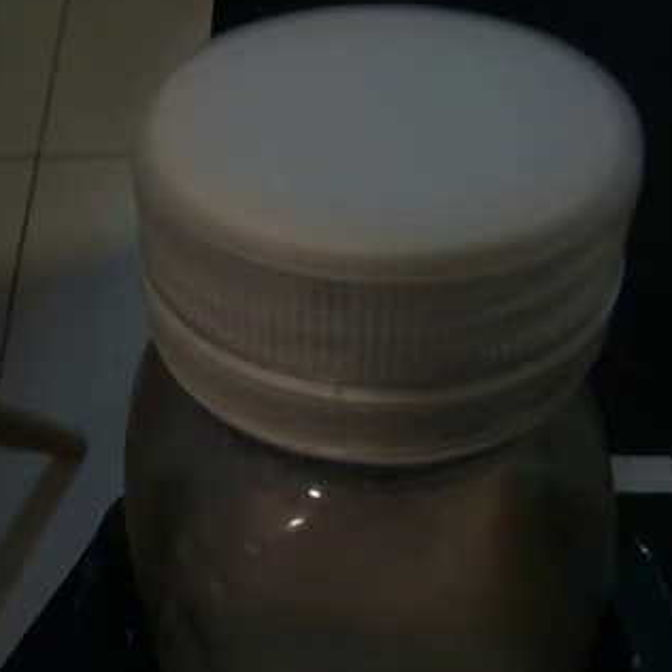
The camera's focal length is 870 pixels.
Edge to edge, how wide is the white screw cap, in m? Leave out the unit. 0.034
What's the z-distance of the white screw cap from the camera, in m? Leave out the unit. 0.055
